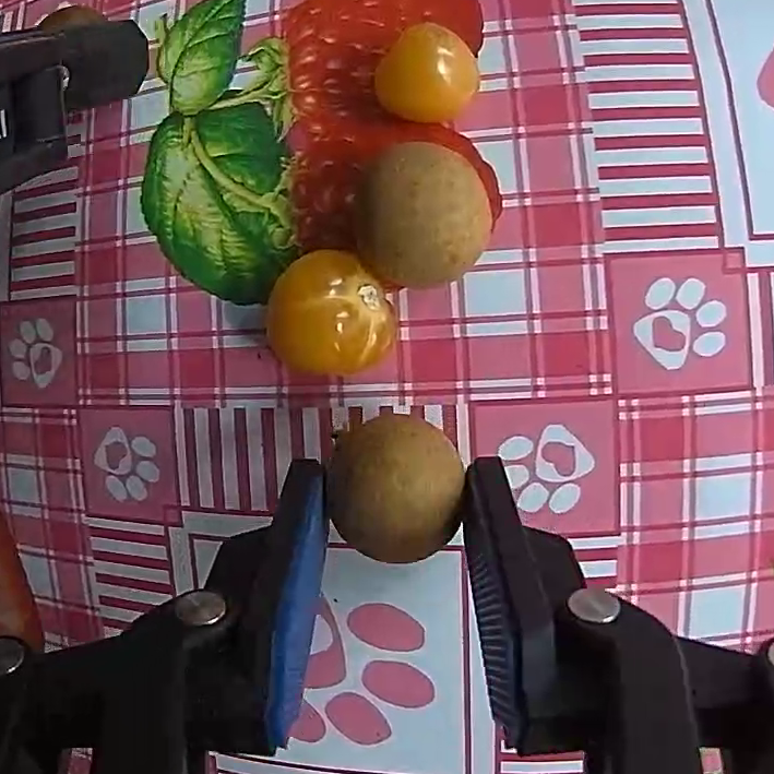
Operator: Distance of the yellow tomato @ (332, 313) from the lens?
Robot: About 5 in
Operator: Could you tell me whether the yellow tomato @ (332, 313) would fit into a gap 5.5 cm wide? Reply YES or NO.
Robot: YES
